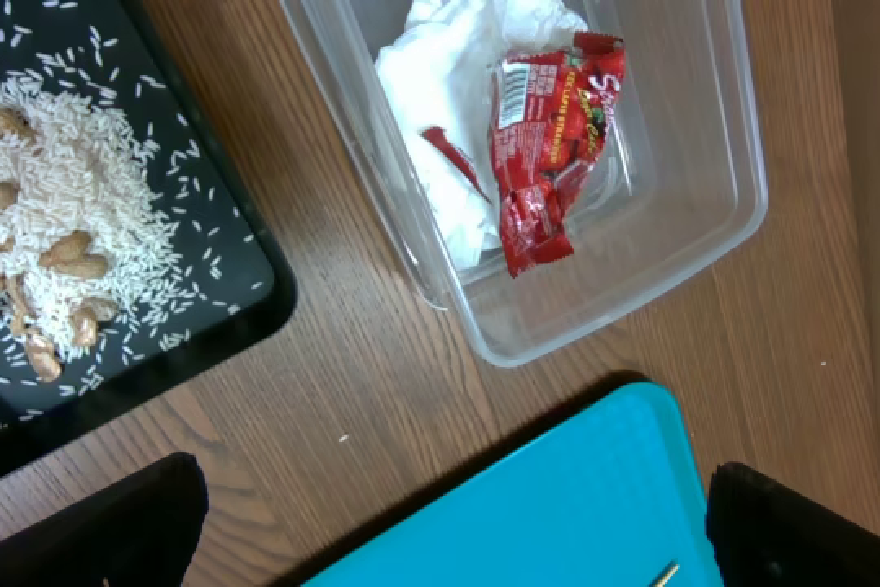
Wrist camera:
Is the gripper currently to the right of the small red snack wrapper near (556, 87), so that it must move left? no
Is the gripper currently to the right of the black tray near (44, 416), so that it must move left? yes
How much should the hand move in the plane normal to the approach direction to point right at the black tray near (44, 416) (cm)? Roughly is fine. left by 22 cm, down by 11 cm
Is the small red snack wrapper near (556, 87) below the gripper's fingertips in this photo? no
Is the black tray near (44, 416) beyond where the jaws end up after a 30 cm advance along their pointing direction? no
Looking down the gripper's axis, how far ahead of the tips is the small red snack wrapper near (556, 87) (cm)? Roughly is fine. 22 cm
